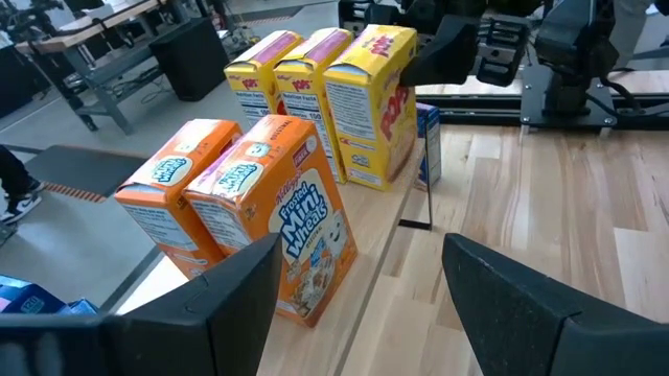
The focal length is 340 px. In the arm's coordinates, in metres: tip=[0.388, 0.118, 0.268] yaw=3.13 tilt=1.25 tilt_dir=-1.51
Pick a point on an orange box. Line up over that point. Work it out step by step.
Orange box: pixel (154, 203)
Going straight down, the gripper lands: below the picture
Gap right in the picture ≈ -0.108 m
Gap up in the picture ≈ 0.058 m
Picture right, in the arm's axes = (cos(yaw), sin(yaw)) = (cos(3.13), sin(3.13)) = (-1.000, 0.012)
Picture up, in the arm's axes = (-sin(yaw), cos(yaw)) = (-0.012, -1.000)
Move = gap right × picture right + gap up × picture up = -0.108 × (-1.000, 0.012) + 0.058 × (-0.012, -1.000) = (0.107, -0.059) m
New position = tip + move = (0.388, 0.118) + (0.107, -0.059) = (0.495, 0.059) m
Length of the move = √(0.107² + (-0.059)²) = 0.122 m
Lined up before moving (within 0.02 m)? 0.122 ≥ 0.02, so no
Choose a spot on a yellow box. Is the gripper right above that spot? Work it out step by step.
Yellow box: pixel (303, 64)
Going straight down, the gripper lands: below the picture
Gap right in the picture ≈ -0.035 m
Gap up in the picture ≈ 0.191 m
Picture right, in the arm's axes = (cos(yaw), sin(yaw)) = (cos(3.13), sin(3.13)) = (-1.000, 0.012)
Picture up, in the arm's axes = (-sin(yaw), cos(yaw)) = (-0.012, -1.000)
Move = gap right × picture right + gap up × picture up = -0.035 × (-1.000, 0.012) + 0.191 × (-0.012, -1.000) = (0.033, -0.191) m
New position = tip + move = (0.388, 0.118) + (0.033, -0.191) = (0.421, -0.073) m
Length of the move = √(0.033² + (-0.191)²) = 0.194 m
Lined up (within 0.02 m)? 0.194 ≥ 0.02, so no
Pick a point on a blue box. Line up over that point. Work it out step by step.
Blue box: pixel (429, 111)
Going straight down, the gripper lands: below the picture
Gap right in the picture ≈ 0.080 m
Gap up in the picture ≈ 0.331 m
Picture right, in the arm's axes = (cos(yaw), sin(yaw)) = (cos(3.13), sin(3.13)) = (-1.000, 0.012)
Picture up, in the arm's axes = (-sin(yaw), cos(yaw)) = (-0.012, -1.000)
Move = gap right × picture right + gap up × picture up = 0.080 × (-1.000, 0.012) + 0.331 × (-0.012, -1.000) = (-0.084, -0.330) m
New position = tip + move = (0.388, 0.118) + (-0.084, -0.330) = (0.304, -0.212) m
Length of the move = √((-0.084)² + (-0.330)²) = 0.341 m
Lined up before moving (within 0.02 m)? 0.341 ≥ 0.02, so no
